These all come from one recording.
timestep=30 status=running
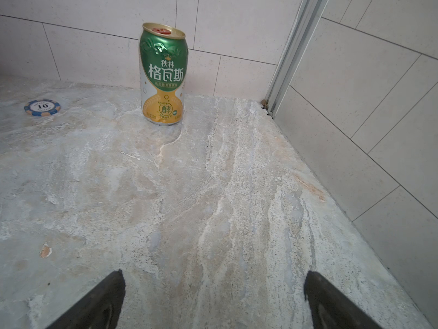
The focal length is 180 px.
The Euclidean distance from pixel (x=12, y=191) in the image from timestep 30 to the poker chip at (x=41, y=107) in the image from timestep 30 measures 147 millimetres.
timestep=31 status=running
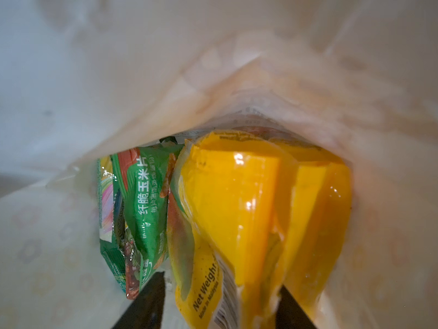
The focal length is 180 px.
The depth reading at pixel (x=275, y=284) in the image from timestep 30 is 171 millimetres.
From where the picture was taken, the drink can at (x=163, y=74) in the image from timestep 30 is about 247 millimetres away.
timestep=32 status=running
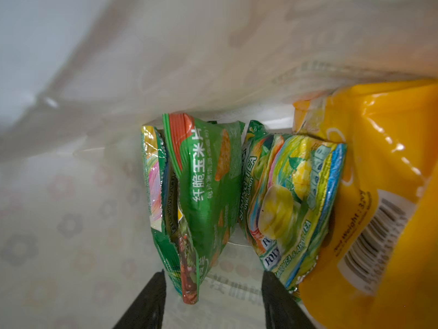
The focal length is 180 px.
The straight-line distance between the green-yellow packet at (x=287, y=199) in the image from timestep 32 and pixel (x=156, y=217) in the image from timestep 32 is 109 millimetres.
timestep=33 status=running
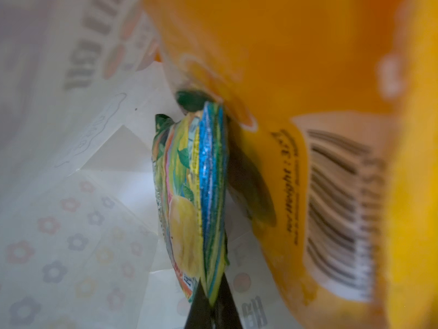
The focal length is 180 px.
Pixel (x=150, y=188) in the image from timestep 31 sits 151 millimetres from the camera.
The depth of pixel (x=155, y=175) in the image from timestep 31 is 154 millimetres.
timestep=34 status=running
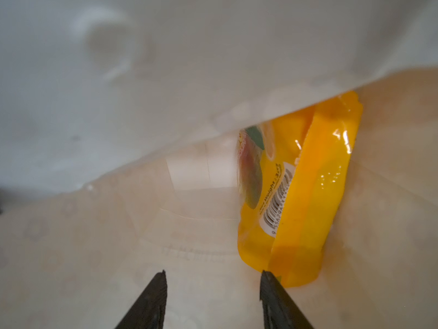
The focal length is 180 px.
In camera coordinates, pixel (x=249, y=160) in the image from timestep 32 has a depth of 208 millimetres.
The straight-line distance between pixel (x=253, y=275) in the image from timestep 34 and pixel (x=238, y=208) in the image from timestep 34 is 80 millimetres.
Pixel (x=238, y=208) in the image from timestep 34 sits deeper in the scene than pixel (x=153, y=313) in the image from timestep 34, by 192 millimetres.
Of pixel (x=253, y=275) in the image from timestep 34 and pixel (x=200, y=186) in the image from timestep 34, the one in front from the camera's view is pixel (x=253, y=275) in the image from timestep 34.
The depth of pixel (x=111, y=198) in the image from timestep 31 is 146 millimetres.
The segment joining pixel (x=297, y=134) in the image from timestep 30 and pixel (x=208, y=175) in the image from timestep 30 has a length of 284 millimetres.
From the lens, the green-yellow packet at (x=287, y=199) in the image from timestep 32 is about 154 millimetres away.
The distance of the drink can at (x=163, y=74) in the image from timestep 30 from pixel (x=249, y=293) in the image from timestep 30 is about 256 millimetres.
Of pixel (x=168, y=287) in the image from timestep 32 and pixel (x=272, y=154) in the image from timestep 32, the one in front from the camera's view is pixel (x=272, y=154) in the image from timestep 32.
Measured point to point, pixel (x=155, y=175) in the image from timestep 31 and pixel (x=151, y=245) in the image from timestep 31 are 60 millimetres apart.
